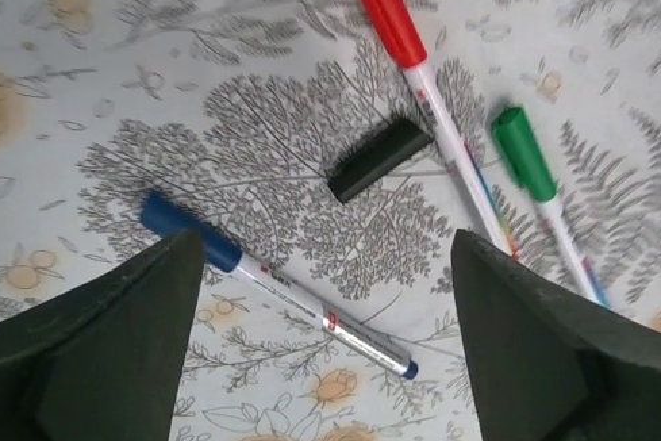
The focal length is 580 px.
Operator: Is the floral cloth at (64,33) found on the right side of the jaws from the camera's view?
1) No
2) Yes
Robot: 1
Operator: Advance the TCP 53 mm along its approach direction: would it remain short of the floral cloth?
1) No
2) Yes
Robot: 2
